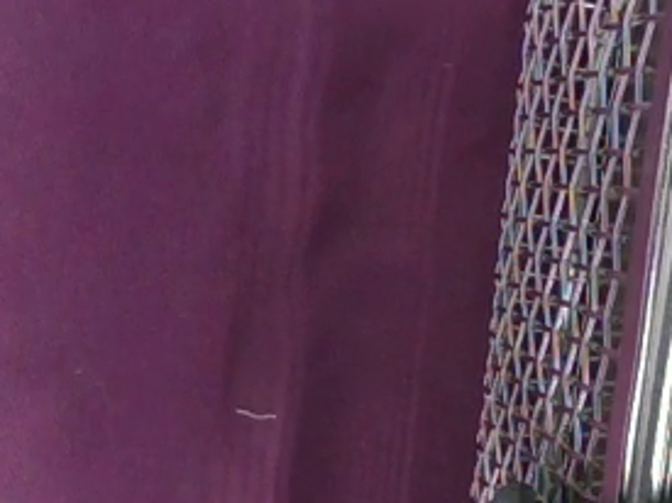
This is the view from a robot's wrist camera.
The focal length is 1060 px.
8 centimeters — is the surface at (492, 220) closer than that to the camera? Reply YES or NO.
NO.
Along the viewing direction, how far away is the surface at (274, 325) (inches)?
Around 6.9 inches.
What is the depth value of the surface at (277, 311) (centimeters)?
Around 17.4 centimeters.
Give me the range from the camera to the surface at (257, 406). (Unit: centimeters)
Around 17.5 centimeters.
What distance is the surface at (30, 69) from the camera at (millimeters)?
Around 163 millimeters.
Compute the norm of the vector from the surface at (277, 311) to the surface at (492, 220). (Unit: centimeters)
Around 3.8 centimeters.
